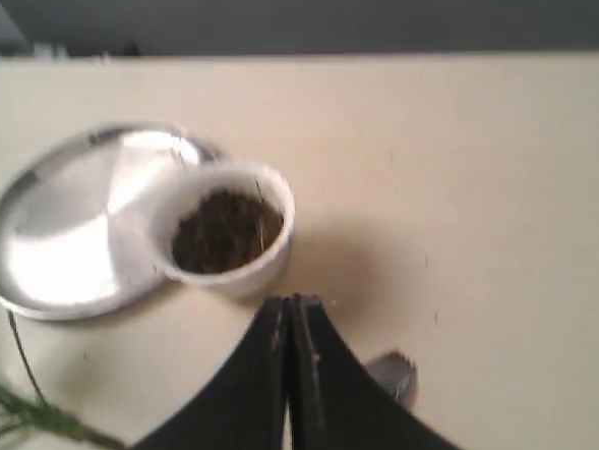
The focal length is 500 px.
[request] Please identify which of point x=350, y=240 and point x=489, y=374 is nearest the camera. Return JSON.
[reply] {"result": "point x=489, y=374"}
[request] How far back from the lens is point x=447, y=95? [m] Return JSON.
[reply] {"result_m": 0.571}
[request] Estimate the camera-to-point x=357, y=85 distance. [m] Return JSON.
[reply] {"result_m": 0.608}
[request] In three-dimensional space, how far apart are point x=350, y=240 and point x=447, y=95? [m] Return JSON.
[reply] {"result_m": 0.224}
